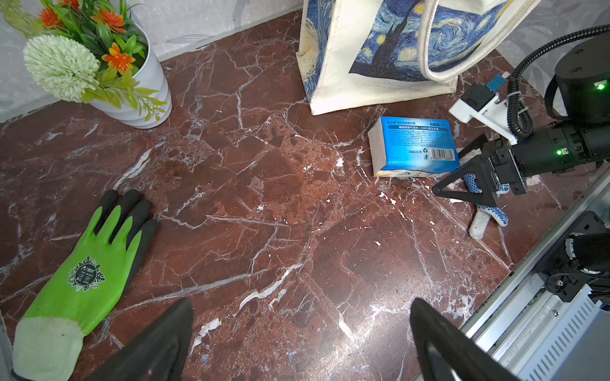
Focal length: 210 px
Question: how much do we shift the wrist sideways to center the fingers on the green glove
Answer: left 31.3 cm

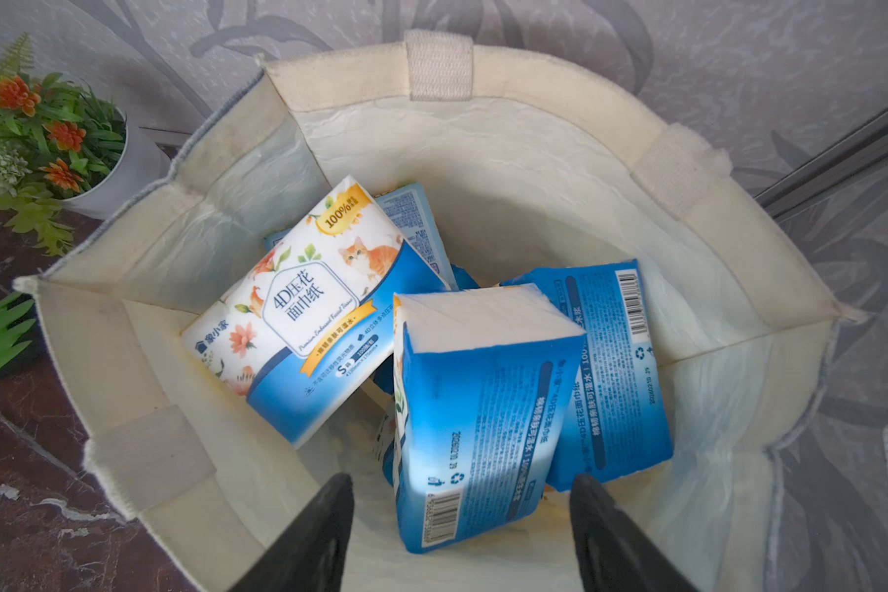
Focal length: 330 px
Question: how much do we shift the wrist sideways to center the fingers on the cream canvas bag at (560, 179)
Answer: right 7.0 cm

